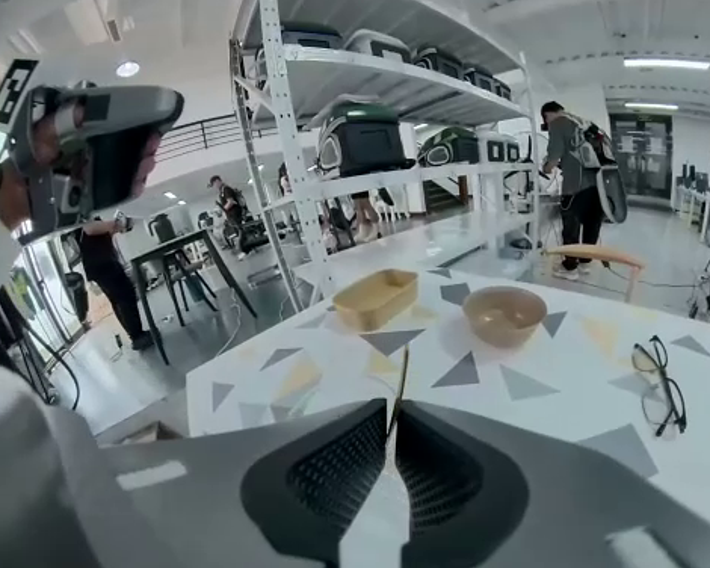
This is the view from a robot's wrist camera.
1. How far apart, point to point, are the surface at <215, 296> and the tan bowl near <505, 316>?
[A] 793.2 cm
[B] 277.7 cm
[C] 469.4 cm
B
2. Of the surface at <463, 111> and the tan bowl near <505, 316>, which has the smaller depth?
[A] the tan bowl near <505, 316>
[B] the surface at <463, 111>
A
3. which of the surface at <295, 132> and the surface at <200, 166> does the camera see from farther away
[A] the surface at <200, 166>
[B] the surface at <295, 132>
A
